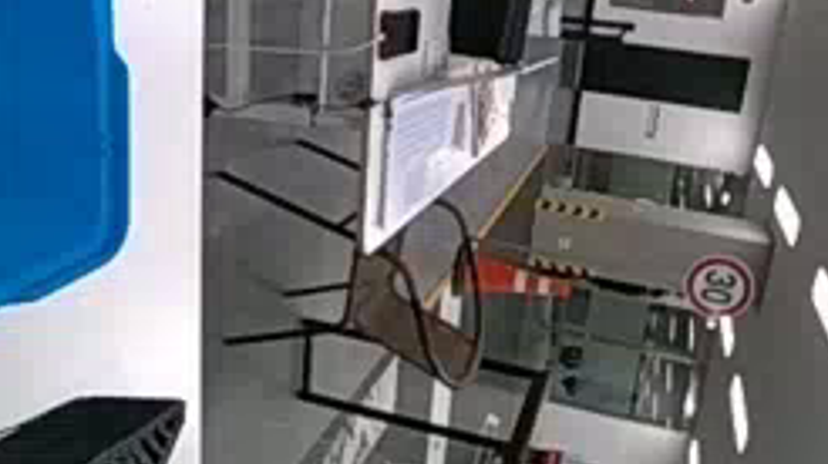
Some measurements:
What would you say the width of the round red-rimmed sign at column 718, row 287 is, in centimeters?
Roughly 48.5 centimeters.
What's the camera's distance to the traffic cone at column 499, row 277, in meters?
I'd estimate 4.905 meters.
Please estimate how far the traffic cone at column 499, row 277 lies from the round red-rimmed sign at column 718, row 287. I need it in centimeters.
About 148.7 centimeters.
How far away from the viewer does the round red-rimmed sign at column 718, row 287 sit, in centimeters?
About 493.0 centimeters.
